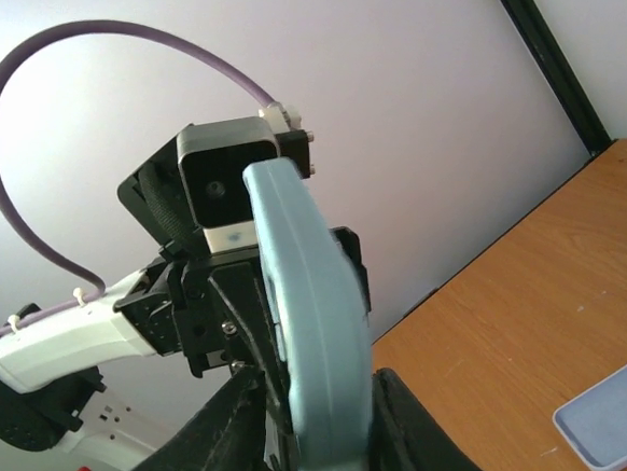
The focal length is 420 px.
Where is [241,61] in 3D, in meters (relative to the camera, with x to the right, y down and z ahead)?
(-0.111, -0.269, 0.655)

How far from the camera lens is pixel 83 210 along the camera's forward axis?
0.675 metres

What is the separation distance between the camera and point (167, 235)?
0.928 ft

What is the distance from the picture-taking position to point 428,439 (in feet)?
0.204

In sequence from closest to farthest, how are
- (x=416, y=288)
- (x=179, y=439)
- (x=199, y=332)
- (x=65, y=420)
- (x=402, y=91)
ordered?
(x=179, y=439) → (x=199, y=332) → (x=65, y=420) → (x=402, y=91) → (x=416, y=288)

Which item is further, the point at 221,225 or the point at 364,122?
the point at 364,122

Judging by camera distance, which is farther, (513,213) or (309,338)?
(513,213)

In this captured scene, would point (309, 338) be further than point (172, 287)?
No

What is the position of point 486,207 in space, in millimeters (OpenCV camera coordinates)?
(329, -53, 801)

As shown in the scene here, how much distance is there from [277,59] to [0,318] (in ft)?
2.109

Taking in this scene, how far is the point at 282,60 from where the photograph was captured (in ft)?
2.181

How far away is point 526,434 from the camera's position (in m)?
0.461

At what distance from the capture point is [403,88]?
0.709m

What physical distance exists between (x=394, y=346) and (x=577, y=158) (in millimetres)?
500

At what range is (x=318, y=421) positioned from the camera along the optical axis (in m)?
0.064

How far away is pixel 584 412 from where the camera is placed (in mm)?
433

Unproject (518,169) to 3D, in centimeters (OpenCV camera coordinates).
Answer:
(38.4, -12.3, 78.6)

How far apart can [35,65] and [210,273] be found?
0.596m

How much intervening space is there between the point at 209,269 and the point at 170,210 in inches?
3.30

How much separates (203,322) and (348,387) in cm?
16.3

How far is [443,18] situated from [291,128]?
1.993 feet

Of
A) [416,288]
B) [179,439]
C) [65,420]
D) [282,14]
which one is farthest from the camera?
[416,288]

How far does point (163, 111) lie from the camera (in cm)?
64.7
